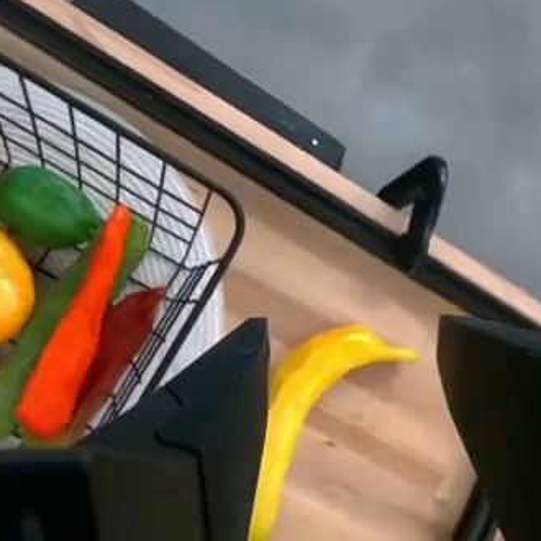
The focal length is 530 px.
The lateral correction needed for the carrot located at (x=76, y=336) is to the left.
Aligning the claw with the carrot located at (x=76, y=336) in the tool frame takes 15.5cm left and 11.2cm down.
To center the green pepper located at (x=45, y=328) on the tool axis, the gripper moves 17.8cm left and 11.1cm down.
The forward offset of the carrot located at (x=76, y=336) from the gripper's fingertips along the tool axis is 19.3cm.
